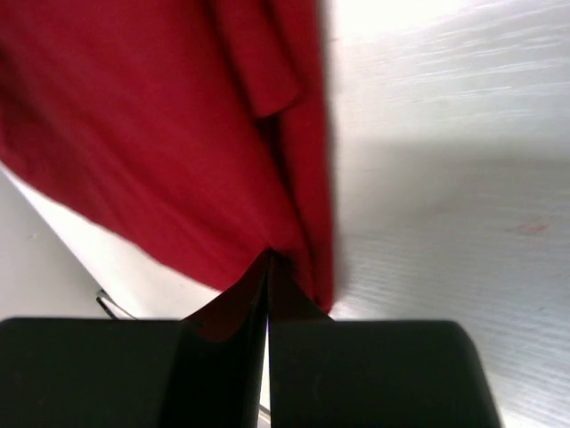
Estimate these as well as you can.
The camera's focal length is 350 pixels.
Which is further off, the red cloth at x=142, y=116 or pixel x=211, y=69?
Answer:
the red cloth at x=142, y=116
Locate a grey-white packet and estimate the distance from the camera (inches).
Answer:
not in the image
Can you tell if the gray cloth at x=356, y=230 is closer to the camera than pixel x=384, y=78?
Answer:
not in the image
